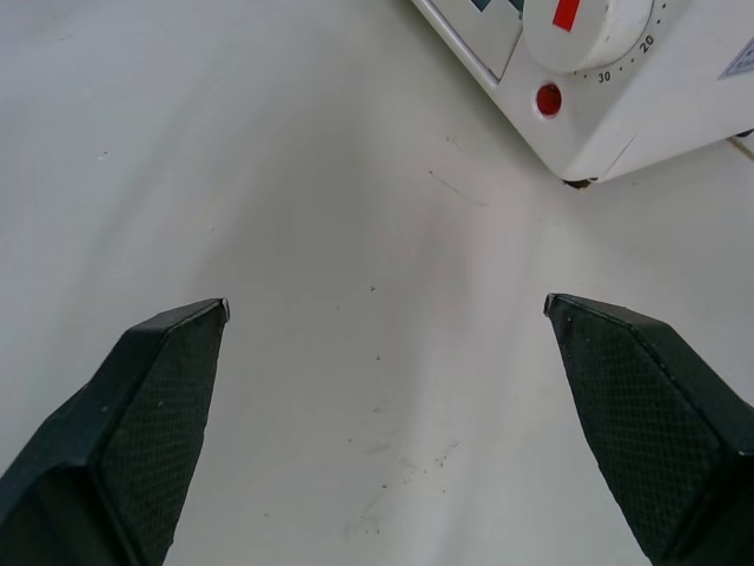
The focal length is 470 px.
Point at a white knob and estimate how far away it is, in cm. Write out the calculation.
Pixel: (586, 26)
Endpoints: (524, 36), (639, 36)
Span in pixels = 639 - 524 = 115 px
Actual span ≈ 3.5 cm
Distance from the camera = focal length × actual span / span in pixels = 470 × 3.5 / 115 = 14.3 cm
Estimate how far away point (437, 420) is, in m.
0.162
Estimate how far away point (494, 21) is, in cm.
18.9
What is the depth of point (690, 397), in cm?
6.2
